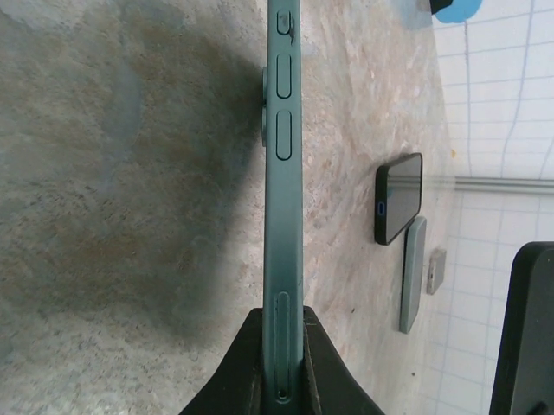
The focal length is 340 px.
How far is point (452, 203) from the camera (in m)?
0.886
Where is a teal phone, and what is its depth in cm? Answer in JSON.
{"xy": [283, 173], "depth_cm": 7.5}
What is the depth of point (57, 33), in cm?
7.7
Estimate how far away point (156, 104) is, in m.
0.101
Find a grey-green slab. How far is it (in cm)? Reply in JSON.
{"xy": [414, 272], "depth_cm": 42.9}
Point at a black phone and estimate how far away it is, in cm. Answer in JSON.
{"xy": [399, 197], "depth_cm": 33.1}
